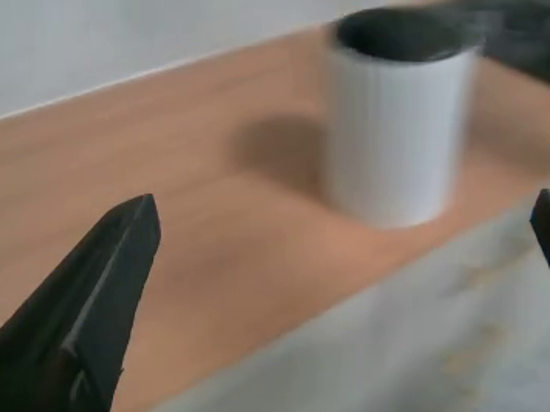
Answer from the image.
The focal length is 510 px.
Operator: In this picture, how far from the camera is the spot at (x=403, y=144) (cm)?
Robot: approx. 51.2 centimetres
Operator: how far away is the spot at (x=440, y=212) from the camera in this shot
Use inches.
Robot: approx. 24.0 inches
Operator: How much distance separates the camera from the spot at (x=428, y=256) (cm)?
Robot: approx. 56.1 centimetres
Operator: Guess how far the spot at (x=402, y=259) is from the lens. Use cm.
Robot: approx. 56.1 centimetres
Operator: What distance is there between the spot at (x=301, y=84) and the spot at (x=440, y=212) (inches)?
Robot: approx. 14.0 inches
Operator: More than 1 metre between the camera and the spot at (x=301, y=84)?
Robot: no
